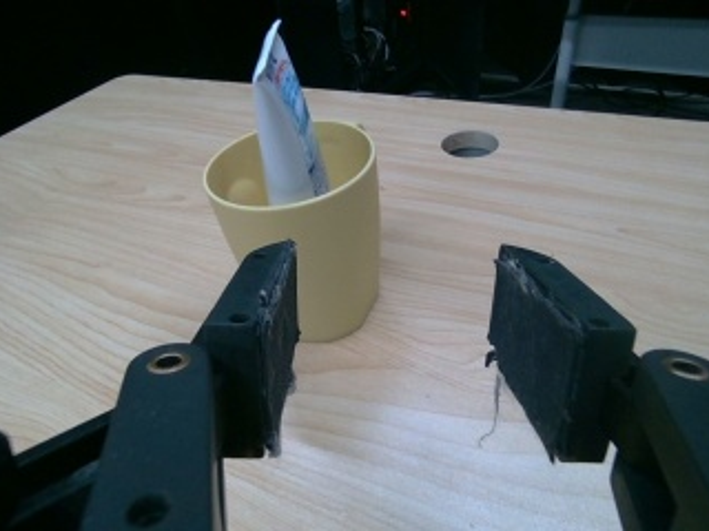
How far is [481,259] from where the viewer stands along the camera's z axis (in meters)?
0.314

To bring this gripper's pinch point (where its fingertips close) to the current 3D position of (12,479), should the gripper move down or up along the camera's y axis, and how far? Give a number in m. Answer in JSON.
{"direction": "down", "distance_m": 0.020}

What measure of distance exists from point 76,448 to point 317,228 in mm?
158

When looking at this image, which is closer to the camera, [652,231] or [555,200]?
[652,231]

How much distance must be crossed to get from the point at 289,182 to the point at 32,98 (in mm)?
1129

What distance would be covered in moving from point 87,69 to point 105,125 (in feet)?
2.403

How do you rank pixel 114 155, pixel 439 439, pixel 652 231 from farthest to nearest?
pixel 114 155
pixel 652 231
pixel 439 439

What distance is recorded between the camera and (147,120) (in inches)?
22.34

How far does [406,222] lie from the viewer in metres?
0.354

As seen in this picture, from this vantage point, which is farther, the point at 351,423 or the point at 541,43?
the point at 541,43

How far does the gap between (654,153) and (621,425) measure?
38.5 cm

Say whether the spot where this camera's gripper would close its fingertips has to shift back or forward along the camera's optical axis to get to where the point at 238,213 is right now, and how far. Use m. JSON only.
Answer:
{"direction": "forward", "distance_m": 0.102}

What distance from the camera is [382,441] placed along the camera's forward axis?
230mm

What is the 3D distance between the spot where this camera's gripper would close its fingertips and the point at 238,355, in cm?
4.8

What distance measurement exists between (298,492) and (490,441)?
91 mm

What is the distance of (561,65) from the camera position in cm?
146.5

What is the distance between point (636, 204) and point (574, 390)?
31.6 cm

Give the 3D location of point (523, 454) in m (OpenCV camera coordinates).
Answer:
(0.076, 0.085, 0.216)

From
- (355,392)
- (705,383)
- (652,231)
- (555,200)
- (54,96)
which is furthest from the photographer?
(54,96)

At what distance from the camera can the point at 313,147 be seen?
0.705ft

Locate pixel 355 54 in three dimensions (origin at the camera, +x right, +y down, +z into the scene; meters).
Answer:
(0.004, -0.774, 1.756)

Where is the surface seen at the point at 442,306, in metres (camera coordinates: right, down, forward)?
(0.052, 0.024, 0.288)

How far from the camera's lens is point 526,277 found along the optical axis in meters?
0.089

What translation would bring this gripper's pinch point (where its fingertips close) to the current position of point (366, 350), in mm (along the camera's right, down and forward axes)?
(-2, 41, 159)

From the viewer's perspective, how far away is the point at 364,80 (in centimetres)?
179.8

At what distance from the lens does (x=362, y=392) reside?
0.251m

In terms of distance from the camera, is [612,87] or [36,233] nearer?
[36,233]
